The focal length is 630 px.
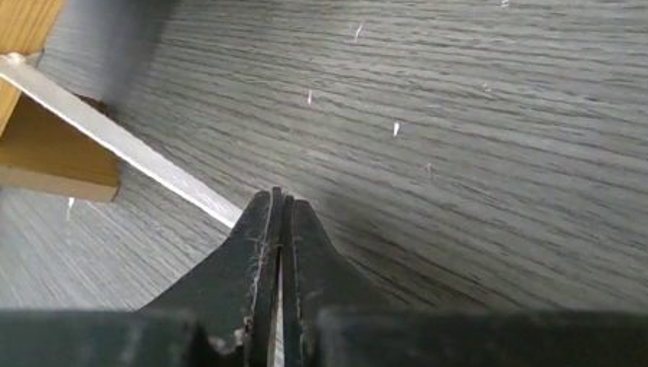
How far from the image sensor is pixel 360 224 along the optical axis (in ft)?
0.466

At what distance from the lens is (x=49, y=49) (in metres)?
0.328

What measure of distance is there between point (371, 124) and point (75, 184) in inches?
5.81

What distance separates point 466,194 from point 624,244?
3.1cm

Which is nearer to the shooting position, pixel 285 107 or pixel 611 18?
pixel 611 18

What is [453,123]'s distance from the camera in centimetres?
12.8

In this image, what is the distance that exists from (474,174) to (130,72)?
0.555ft

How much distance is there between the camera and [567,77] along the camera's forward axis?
0.367ft

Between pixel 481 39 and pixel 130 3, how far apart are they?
0.183 metres

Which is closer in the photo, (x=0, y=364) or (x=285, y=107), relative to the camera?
(x=0, y=364)

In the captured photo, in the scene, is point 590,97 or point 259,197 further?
point 259,197

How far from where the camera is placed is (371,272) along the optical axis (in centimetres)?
13.8

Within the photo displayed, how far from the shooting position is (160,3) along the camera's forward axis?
23.7 centimetres

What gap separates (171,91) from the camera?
0.218 meters

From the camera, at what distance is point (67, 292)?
10.37 inches

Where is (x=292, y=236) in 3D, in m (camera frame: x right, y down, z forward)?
(-0.006, 0.010, 0.116)

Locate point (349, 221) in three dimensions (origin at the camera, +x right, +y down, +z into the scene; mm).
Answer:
(6, 9, 145)
